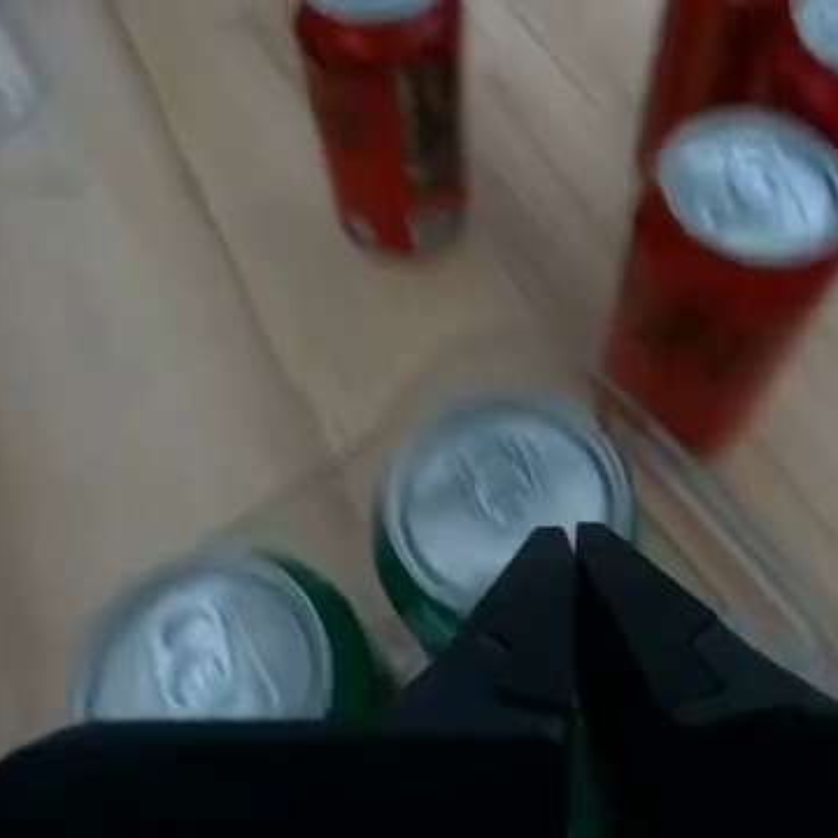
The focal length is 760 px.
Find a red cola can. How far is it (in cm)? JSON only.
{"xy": [715, 33], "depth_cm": 28.9}
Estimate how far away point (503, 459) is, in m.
0.178
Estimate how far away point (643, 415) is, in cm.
29.9
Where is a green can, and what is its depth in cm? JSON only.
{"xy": [229, 641], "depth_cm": 15.9}
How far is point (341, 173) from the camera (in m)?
0.321
